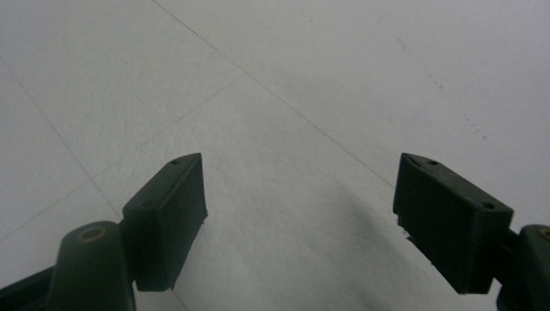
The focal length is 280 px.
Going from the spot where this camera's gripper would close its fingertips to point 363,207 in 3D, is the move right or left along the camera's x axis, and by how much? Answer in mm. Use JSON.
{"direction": "right", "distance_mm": 30}

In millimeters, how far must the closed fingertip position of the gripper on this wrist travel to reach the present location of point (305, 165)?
20

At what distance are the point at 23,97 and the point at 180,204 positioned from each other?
12.9cm

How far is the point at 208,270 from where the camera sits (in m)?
0.108

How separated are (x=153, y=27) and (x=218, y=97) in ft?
0.226

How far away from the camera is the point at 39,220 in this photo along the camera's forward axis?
0.375 ft

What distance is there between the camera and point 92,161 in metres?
0.127

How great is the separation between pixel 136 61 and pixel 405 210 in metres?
0.154

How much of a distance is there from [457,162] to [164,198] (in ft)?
0.442

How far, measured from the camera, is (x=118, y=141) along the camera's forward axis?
133mm

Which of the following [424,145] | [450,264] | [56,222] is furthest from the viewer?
[424,145]

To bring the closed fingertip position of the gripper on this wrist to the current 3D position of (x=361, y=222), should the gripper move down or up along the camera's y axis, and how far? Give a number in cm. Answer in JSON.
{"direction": "down", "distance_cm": 2.0}

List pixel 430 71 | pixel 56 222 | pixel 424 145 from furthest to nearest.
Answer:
pixel 430 71 → pixel 424 145 → pixel 56 222

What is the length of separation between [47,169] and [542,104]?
0.840ft

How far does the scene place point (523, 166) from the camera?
137 millimetres

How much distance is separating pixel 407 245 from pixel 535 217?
6.3 centimetres

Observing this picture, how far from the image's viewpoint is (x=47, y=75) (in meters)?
0.150

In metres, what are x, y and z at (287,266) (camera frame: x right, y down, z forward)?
(0.005, 0.043, 0.110)

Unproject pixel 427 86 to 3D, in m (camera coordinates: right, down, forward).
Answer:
(0.087, -0.040, 0.159)

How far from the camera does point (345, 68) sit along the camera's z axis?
0.531 feet

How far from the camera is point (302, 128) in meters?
0.141

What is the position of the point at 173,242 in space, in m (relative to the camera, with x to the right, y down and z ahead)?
(-0.026, 0.022, 0.071)

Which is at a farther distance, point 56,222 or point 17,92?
point 17,92

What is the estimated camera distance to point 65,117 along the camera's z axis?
13.8 centimetres

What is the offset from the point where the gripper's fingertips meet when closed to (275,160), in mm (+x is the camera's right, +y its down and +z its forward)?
(-8, -6, 20)

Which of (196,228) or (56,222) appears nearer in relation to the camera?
(196,228)

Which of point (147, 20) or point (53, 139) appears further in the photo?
point (147, 20)
